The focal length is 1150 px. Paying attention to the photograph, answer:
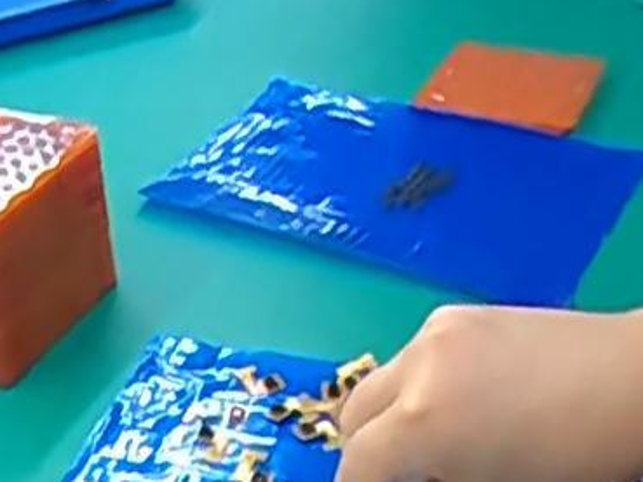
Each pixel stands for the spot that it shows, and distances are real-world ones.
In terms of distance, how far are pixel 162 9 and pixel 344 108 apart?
0.633ft

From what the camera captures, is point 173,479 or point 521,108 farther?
point 521,108

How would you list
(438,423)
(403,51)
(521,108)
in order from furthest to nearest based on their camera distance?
(403,51) → (521,108) → (438,423)

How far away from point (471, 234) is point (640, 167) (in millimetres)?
125

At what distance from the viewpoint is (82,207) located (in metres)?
0.492

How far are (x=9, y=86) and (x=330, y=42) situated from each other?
31.3cm

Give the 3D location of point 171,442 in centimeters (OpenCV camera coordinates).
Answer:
(-5.8, 7.8, 43.7)

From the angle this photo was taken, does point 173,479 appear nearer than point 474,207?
Yes

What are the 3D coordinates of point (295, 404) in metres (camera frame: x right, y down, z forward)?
(-0.010, 0.064, 0.450)

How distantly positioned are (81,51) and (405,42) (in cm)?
27.4

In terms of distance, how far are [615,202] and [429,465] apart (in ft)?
1.040

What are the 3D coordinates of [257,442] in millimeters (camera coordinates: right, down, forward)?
(-25, 77, 436)

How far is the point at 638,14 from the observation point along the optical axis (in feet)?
2.532

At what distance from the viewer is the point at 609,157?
59.0 centimetres

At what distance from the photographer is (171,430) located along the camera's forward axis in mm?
442

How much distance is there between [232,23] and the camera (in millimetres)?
1018

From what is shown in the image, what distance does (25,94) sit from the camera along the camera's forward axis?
2.371 ft

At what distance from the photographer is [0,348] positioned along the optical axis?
1.508 ft

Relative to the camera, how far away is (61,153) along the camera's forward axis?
1.551 ft

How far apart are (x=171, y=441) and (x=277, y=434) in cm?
4.1

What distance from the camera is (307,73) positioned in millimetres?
1021

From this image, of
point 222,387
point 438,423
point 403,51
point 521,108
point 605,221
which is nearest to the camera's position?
point 438,423
